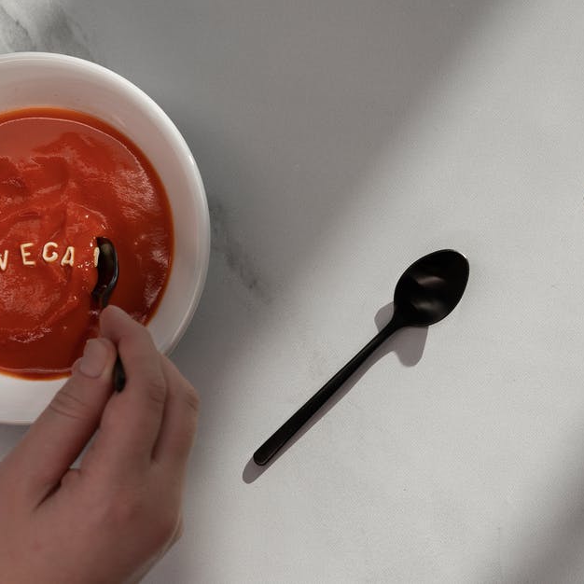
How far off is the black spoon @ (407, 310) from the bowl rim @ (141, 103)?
around 0.207 meters
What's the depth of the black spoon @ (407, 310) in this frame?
around 0.663 meters
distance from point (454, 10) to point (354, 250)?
around 0.166 meters
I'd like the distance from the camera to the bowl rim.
around 0.618 meters
